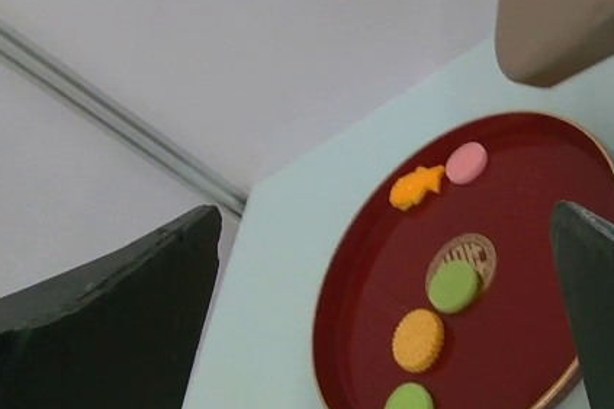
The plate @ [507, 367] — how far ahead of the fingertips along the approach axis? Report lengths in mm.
46 mm
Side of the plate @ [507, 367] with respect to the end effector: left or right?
right
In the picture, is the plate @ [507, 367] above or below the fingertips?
below
